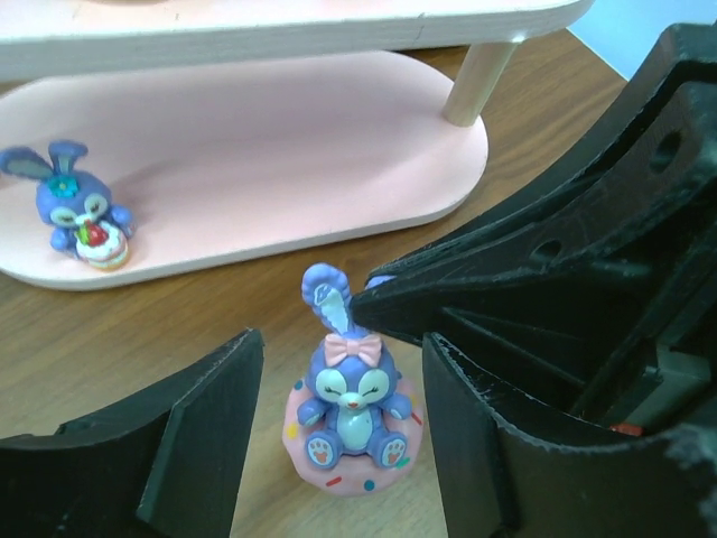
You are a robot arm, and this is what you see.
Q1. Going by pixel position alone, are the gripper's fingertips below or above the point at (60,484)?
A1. above

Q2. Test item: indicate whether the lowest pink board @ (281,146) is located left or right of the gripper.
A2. left

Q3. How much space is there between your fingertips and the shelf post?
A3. 267 millimeters

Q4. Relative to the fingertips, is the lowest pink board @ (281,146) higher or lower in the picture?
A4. higher

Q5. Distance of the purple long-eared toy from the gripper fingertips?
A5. 34 millimeters

